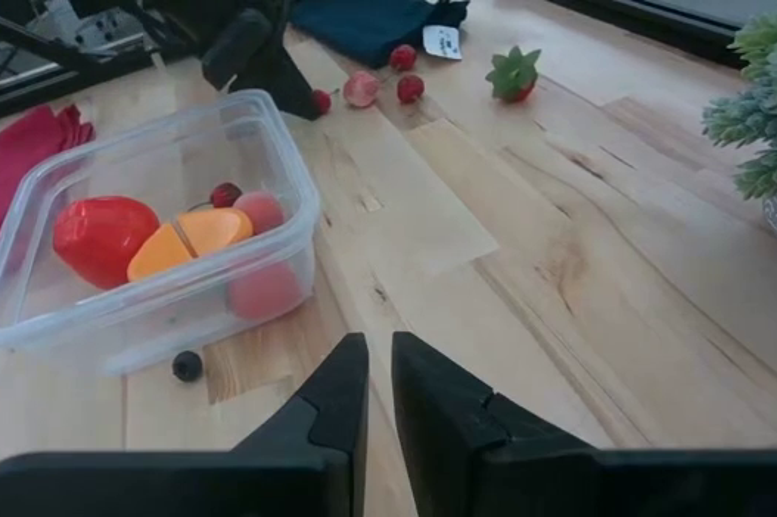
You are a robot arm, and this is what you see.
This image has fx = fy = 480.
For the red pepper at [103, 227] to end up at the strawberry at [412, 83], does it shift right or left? right
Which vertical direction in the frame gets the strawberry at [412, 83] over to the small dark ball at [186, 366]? down
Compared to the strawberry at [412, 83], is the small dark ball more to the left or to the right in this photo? left
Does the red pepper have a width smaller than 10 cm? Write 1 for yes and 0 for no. 1
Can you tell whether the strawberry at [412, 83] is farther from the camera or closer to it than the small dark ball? farther
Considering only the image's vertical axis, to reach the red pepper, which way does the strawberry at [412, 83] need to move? down
